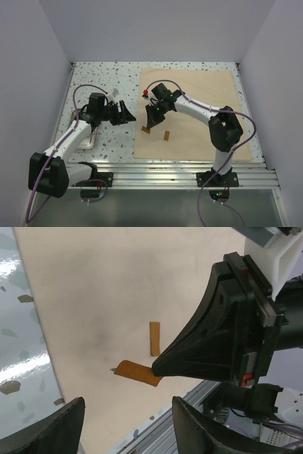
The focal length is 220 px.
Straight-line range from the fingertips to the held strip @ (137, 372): 4 in.
